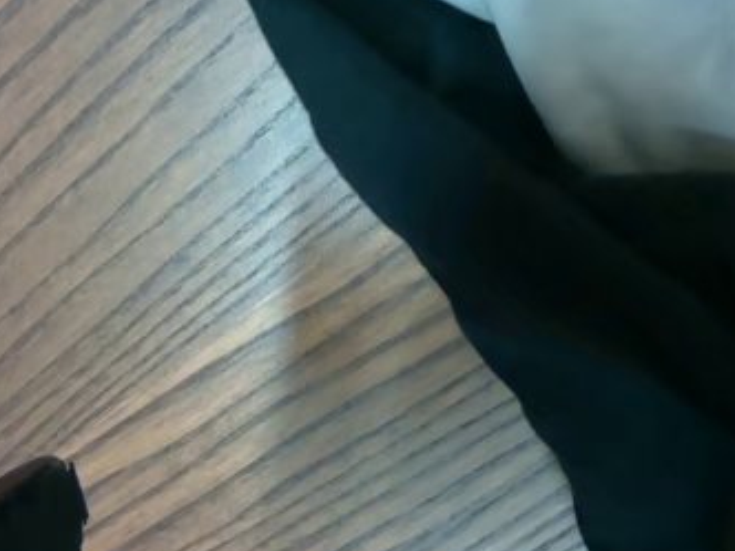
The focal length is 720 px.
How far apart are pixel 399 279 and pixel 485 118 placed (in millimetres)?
59

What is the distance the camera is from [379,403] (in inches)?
7.23

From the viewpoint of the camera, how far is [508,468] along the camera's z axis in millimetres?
182

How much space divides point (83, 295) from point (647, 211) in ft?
0.463

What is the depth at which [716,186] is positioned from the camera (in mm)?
105

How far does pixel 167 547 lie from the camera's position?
0.660 feet

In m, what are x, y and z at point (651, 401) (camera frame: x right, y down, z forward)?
(0.051, 0.023, 0.127)

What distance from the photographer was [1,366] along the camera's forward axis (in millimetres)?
196

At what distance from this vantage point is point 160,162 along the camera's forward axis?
17.8 cm

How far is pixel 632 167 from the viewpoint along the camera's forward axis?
0.378 ft

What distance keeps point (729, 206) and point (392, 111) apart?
0.189 feet

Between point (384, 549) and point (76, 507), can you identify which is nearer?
point (76, 507)

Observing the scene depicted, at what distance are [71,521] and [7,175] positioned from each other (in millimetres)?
116

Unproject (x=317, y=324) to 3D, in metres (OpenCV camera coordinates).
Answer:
(-0.012, 0.012, 0.181)

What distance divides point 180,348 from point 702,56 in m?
0.139

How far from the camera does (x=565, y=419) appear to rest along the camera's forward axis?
5.65 inches

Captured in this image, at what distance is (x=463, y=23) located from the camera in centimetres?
12.7

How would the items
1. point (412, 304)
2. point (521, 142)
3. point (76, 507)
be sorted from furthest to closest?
point (412, 304) > point (521, 142) > point (76, 507)

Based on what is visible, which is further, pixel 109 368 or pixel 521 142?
pixel 109 368

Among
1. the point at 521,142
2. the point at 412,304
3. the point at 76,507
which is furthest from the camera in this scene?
the point at 412,304

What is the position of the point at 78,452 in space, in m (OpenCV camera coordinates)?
(-0.077, 0.047, 0.199)

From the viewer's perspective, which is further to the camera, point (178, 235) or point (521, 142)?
point (178, 235)

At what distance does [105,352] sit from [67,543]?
0.100 meters
